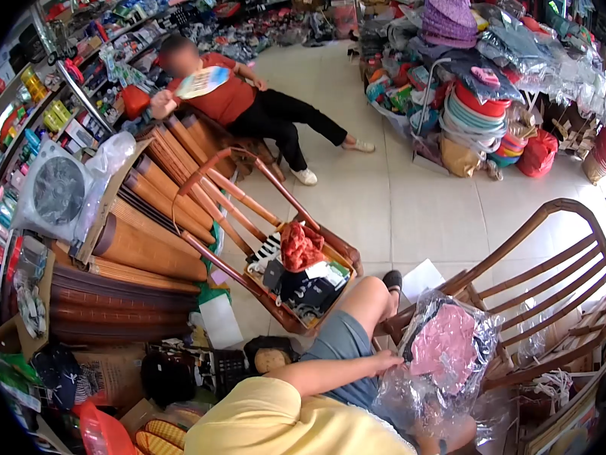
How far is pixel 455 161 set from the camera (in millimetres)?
1087

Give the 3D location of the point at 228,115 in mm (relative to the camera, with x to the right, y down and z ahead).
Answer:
(-430, -632, 1173)

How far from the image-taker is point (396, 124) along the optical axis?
1.317m

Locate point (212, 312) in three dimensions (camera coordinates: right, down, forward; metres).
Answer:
(-0.492, 0.460, 1.137)

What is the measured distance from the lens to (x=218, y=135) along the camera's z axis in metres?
1.247

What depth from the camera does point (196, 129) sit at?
3.924ft

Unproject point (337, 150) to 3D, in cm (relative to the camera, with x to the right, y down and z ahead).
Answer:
(23.4, -51.8, 150.7)

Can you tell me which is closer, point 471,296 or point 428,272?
point 471,296

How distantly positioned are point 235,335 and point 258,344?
222 millimetres

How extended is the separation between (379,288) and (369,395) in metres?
0.308

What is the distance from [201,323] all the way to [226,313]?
199 mm

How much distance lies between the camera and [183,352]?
0.798 metres

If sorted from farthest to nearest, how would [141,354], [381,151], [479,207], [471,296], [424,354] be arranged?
[381,151], [479,207], [141,354], [471,296], [424,354]

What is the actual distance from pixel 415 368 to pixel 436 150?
1201 millimetres

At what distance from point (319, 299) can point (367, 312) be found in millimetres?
187

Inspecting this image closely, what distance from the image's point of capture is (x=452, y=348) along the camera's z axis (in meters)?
0.480

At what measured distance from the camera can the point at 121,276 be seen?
2.540ft

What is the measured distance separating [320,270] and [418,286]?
1.831 feet

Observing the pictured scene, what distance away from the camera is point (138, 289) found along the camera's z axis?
85.1 centimetres

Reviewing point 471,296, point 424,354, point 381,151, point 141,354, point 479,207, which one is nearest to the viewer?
point 424,354

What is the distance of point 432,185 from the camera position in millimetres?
1207

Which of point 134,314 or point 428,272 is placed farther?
point 428,272

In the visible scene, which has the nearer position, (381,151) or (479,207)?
(479,207)
